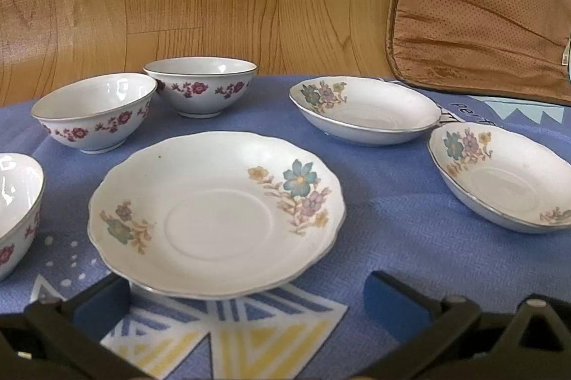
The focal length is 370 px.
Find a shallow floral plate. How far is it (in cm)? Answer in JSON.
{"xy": [213, 215], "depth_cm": 18.6}
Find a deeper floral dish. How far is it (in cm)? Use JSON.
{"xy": [355, 109], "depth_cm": 30.0}
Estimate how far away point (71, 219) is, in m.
0.186
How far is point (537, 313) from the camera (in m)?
0.072
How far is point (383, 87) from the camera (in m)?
0.305
